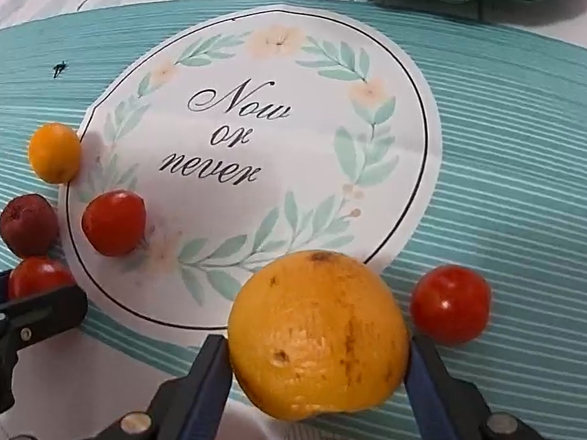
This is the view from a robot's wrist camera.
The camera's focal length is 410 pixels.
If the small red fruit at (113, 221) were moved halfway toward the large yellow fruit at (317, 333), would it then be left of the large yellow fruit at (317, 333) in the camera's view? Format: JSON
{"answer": "yes"}
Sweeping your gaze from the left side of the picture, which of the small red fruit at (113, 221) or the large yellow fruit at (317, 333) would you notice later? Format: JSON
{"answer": "the large yellow fruit"}
